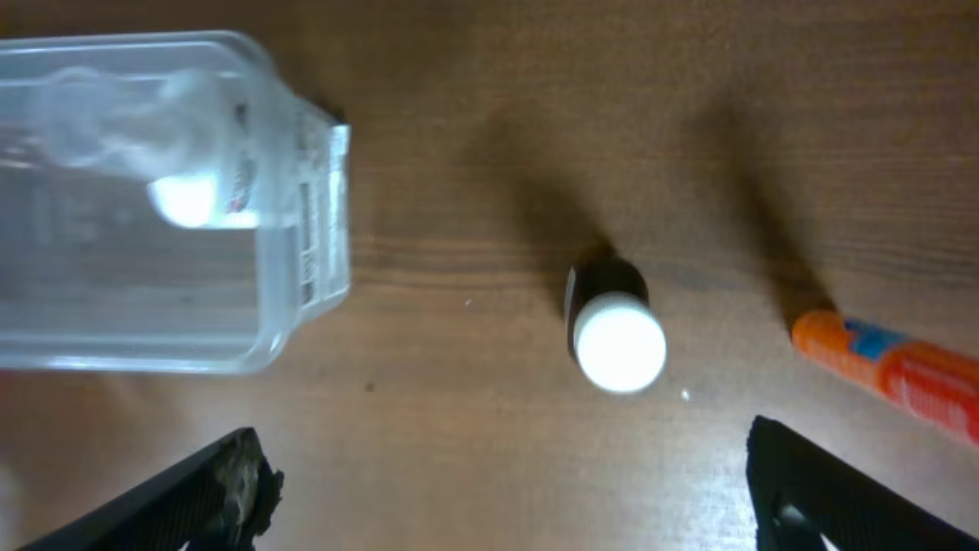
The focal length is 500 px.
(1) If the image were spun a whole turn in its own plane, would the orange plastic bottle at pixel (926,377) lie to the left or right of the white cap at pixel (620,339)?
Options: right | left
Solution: right
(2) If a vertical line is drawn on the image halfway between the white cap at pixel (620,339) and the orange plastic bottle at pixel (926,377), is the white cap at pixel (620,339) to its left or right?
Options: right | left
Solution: left
